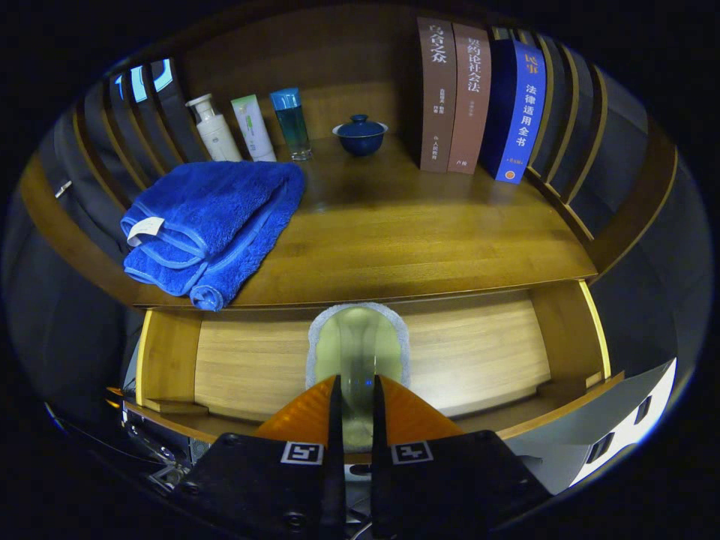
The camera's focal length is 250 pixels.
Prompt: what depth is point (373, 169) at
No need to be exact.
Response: around 0.30 meters

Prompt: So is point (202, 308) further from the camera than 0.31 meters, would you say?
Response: no

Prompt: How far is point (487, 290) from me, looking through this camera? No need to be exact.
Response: around 0.18 meters

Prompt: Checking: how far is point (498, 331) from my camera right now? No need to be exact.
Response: around 0.27 meters

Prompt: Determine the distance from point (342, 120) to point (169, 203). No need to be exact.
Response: around 0.31 meters

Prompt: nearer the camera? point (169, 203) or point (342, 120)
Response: point (169, 203)

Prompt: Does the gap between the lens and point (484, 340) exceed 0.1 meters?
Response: yes

